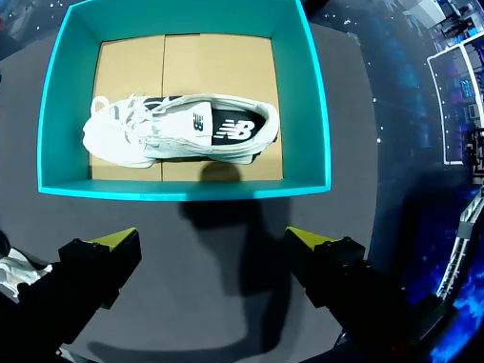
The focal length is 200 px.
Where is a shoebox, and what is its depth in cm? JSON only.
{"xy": [174, 39], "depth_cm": 33.9}
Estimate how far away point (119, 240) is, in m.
0.087
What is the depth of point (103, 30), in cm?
29.2
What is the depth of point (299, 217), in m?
0.351
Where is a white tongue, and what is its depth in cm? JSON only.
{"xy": [187, 121], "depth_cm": 24.0}
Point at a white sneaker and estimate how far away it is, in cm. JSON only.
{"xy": [134, 131], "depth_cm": 23.7}
